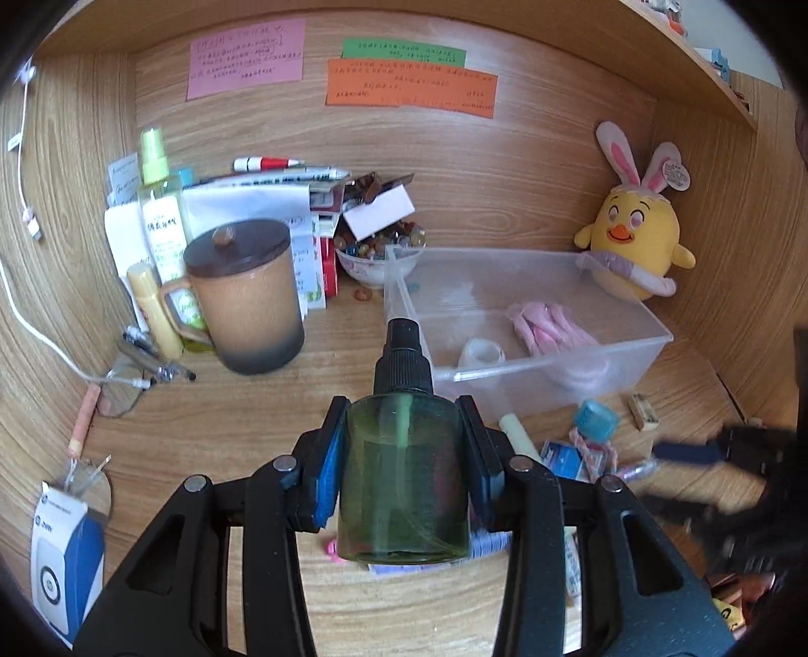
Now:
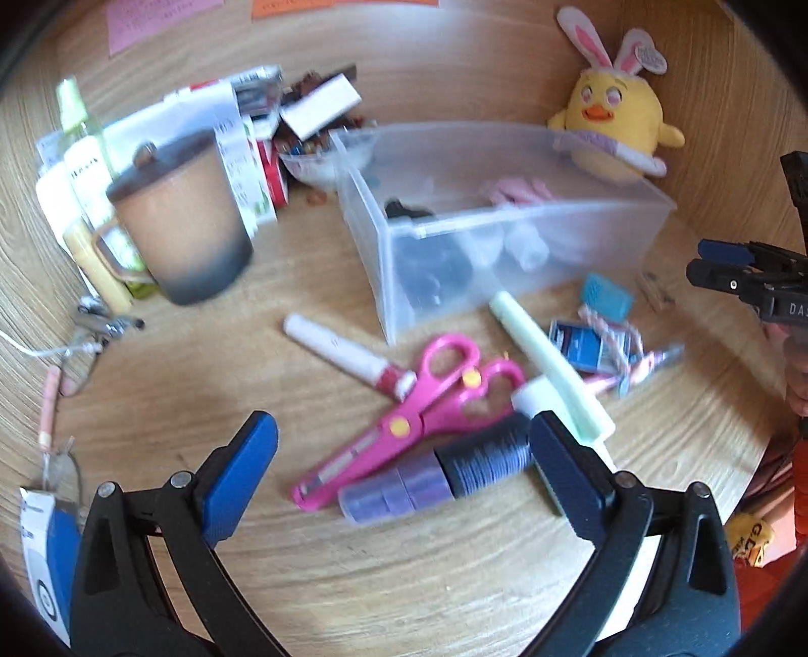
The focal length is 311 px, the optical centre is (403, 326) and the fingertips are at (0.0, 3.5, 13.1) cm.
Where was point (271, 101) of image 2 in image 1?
[337, 201]
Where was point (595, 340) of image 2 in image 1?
[578, 458]
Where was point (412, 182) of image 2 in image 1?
[448, 295]
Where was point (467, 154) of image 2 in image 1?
[499, 274]
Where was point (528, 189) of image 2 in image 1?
[547, 316]
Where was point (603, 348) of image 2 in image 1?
[582, 465]
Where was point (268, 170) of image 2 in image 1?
[326, 263]
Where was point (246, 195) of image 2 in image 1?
[303, 282]
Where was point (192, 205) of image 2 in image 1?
[264, 297]
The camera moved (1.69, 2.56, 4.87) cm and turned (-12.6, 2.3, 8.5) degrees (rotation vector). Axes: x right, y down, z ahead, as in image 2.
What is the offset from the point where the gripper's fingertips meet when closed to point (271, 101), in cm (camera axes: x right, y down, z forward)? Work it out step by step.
Match in image 1: (337, 201)
Lens distortion: too large to triangulate
Estimated depth ≈ 20.0 cm
Right of the camera ≈ -11.5 cm
Down from the camera ≈ -19.7 cm
Offset = (right, down, depth) − fingertips = (-11.5, -19.7, 20.0) − (0.0, 3.5, 13.1) = (-11.5, -23.2, 6.9) cm
Would closing now pinch that exact spot? no
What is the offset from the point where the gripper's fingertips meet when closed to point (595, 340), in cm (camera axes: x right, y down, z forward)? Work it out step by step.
Match in image 1: (578, 458)
Lens distortion: too large to triangulate
Estimated depth ≈ 15.5 cm
Right of the camera ≈ 11.1 cm
Down from the camera ≈ 0.8 cm
Offset = (right, down, depth) − fingertips = (11.1, 0.8, 15.5) − (0.0, 3.5, 13.1) = (11.1, -2.7, 2.4) cm
Would closing now pinch that exact spot? no
